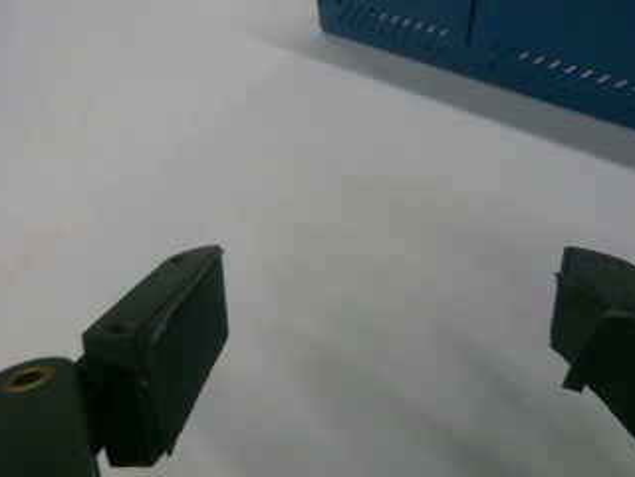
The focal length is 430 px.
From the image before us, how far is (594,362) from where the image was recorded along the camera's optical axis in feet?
0.250

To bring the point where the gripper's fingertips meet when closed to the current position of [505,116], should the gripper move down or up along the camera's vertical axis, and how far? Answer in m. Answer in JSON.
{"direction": "up", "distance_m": 0.059}

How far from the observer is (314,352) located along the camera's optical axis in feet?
0.418

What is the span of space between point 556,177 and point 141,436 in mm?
155

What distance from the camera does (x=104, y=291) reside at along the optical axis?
0.490 ft

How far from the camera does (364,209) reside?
0.157 metres

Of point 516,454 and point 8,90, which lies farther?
point 8,90

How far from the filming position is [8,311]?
0.490ft

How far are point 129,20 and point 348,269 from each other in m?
0.223

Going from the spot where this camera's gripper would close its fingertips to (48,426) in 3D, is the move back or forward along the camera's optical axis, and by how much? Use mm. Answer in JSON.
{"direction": "back", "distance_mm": 58}

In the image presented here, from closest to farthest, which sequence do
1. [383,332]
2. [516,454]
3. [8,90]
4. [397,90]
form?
[516,454], [383,332], [397,90], [8,90]

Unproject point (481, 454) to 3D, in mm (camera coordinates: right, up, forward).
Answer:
(42, -55, 106)

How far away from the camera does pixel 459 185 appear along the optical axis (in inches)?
6.25

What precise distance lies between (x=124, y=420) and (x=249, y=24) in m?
0.234

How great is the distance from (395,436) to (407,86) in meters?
0.151

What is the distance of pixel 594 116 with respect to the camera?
0.170m

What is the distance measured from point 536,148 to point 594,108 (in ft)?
0.103

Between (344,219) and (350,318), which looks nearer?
(350,318)

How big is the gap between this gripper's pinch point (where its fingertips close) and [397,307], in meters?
0.027

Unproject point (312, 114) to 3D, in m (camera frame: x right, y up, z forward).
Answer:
(-0.002, 0.055, 0.193)

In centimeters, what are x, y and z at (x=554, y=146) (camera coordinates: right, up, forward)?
(9.5, 3.7, 16.5)

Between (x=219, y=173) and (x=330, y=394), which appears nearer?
(x=330, y=394)

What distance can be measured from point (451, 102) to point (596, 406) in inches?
5.20

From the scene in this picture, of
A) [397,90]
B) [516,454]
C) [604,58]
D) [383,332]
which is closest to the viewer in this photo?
[516,454]

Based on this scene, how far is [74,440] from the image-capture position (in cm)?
5.1

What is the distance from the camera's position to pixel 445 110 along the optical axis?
0.607ft

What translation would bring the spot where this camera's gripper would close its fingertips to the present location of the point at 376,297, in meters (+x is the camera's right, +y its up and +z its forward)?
(0.002, -0.012, 0.024)
